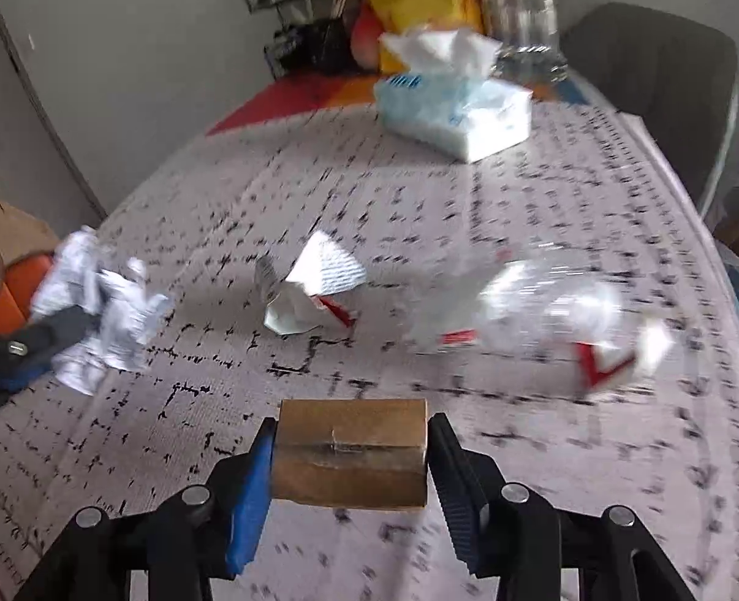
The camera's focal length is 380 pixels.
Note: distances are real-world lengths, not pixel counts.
Q: Measure how far the point at (285, 29) and the point at (219, 44) are from each other.
A: 226 mm
Q: Give the pixel coordinates of the blue tissue pack.
A: (454, 109)
Q: Say the depth of the point at (480, 89).
A: 282 mm
